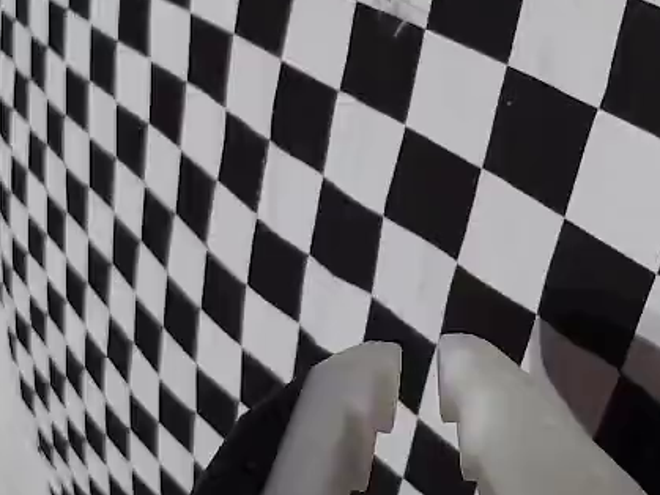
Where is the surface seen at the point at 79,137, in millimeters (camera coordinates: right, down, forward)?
(-89, -38, 292)

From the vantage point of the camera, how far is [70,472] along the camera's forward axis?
0.389 metres

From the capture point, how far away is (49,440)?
0.404 meters

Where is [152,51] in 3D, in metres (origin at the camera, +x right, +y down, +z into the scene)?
(-0.051, -0.056, 0.238)

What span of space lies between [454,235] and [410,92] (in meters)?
0.029

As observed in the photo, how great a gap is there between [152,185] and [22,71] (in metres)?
0.114

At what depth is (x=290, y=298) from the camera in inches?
8.29

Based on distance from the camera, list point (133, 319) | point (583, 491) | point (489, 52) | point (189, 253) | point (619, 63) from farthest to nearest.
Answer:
point (133, 319), point (189, 253), point (489, 52), point (619, 63), point (583, 491)

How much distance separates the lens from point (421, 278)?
0.175m

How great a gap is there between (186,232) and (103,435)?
13.4 cm

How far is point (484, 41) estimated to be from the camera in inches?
5.83

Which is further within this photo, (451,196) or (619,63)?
(451,196)

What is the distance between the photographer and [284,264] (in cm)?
20.9

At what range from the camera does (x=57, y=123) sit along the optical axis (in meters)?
0.305

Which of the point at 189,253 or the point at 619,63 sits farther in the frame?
the point at 189,253

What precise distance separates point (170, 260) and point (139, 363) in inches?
2.07

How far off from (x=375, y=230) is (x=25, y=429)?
0.326 metres

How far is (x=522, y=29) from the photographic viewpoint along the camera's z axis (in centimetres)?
14.1

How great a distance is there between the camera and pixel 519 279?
15.4 centimetres

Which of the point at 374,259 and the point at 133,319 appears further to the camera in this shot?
the point at 133,319

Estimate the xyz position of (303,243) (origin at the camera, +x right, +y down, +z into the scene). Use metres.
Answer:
(-0.006, -0.001, 0.202)

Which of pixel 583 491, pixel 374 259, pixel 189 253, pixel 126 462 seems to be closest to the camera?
pixel 583 491

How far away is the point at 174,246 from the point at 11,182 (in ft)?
0.490
